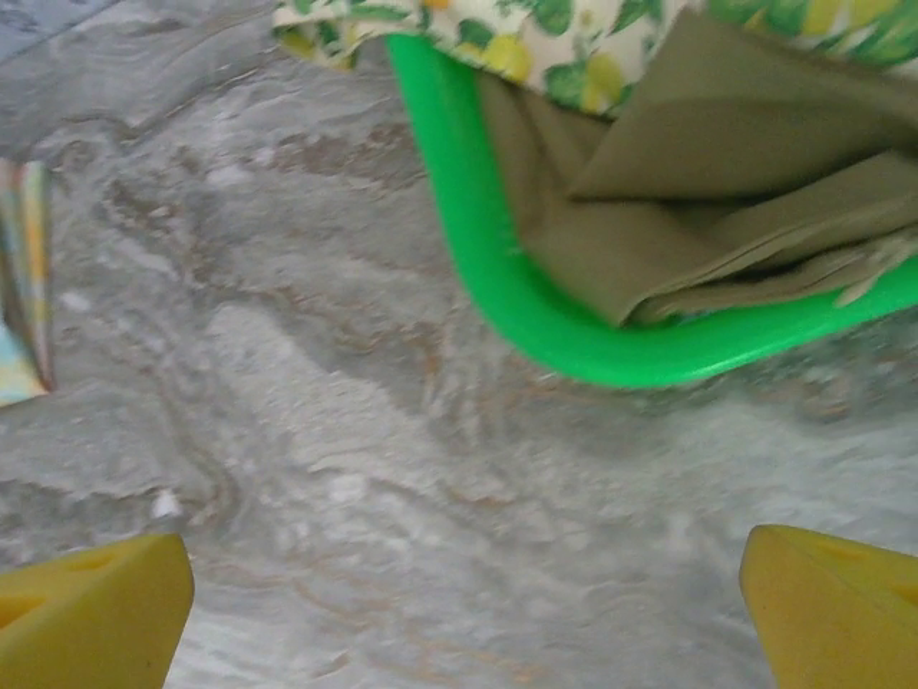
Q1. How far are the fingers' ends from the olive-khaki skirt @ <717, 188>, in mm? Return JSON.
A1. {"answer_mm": 172}

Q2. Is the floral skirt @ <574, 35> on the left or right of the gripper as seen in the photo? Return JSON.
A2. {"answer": "right"}

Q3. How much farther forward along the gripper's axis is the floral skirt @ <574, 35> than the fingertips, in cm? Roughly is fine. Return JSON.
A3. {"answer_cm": 20}

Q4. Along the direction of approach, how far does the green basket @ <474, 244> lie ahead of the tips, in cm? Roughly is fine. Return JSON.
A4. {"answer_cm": 13}

